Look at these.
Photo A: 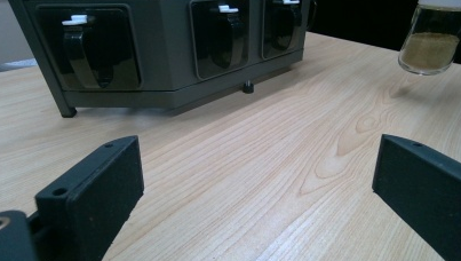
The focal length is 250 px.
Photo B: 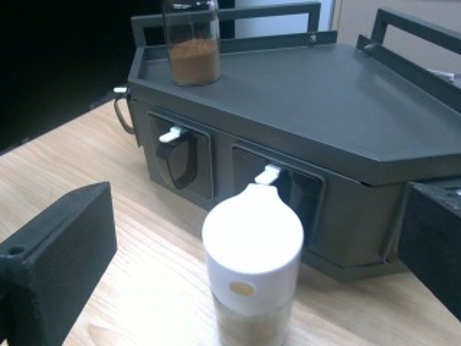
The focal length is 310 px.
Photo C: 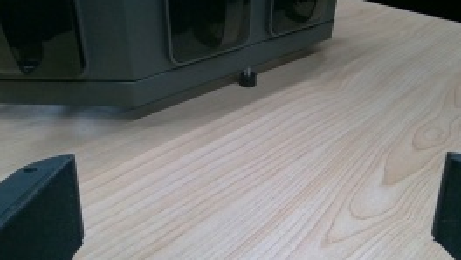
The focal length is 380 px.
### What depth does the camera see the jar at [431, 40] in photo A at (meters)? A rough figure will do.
0.28 meters

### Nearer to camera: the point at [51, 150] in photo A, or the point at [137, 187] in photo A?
The point at [137, 187] in photo A

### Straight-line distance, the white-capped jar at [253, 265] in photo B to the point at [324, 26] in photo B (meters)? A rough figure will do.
1.62 meters

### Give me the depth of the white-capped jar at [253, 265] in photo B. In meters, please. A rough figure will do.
0.18 meters

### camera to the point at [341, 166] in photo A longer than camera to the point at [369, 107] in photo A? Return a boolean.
False

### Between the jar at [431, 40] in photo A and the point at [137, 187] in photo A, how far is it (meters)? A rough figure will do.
0.35 meters

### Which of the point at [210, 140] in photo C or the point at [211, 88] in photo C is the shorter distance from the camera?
The point at [210, 140] in photo C

